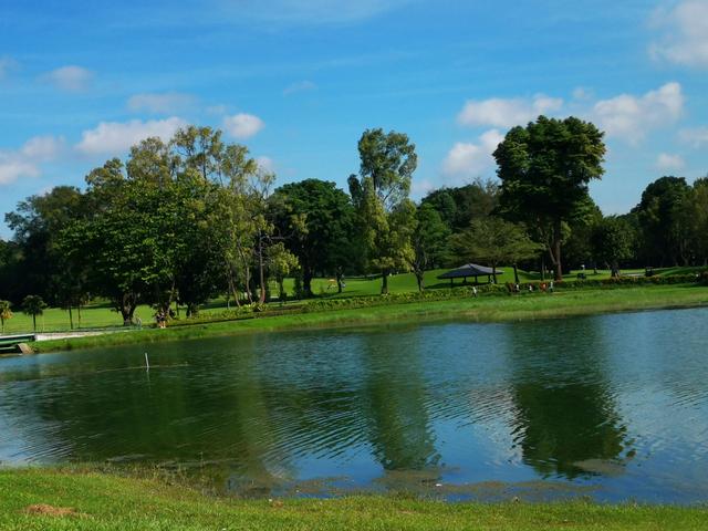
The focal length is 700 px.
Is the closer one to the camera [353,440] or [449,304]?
[353,440]

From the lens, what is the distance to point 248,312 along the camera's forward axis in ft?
224

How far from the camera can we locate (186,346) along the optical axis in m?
50.3

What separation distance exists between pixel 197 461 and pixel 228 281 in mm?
58991

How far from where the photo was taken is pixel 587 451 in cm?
1628

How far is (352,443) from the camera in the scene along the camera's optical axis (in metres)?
19.0

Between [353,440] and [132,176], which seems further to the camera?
[132,176]

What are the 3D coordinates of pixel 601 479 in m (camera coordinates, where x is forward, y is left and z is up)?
(14.22, -5.05, -4.38)

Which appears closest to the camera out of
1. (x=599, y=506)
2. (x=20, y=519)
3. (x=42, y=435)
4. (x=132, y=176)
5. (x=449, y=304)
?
(x=20, y=519)

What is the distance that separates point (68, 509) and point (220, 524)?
2.84m

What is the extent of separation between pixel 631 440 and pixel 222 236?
58250mm

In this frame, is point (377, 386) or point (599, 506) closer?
point (599, 506)

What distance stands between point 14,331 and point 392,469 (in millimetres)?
69584

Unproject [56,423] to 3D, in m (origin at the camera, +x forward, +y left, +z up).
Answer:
(25.19, 10.76, -5.71)

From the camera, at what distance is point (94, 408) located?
27.7 meters

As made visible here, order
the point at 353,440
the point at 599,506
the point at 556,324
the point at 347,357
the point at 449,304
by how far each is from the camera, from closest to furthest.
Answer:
the point at 599,506 < the point at 353,440 < the point at 347,357 < the point at 556,324 < the point at 449,304

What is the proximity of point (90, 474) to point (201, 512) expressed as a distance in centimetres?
589

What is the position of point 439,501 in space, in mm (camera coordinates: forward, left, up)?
(13164, -1623, -4470)

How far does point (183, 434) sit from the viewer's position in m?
21.8

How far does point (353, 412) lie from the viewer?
22.9 m

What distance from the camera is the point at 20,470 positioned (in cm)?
1647

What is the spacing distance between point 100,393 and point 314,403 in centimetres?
1214

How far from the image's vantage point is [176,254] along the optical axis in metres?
67.6
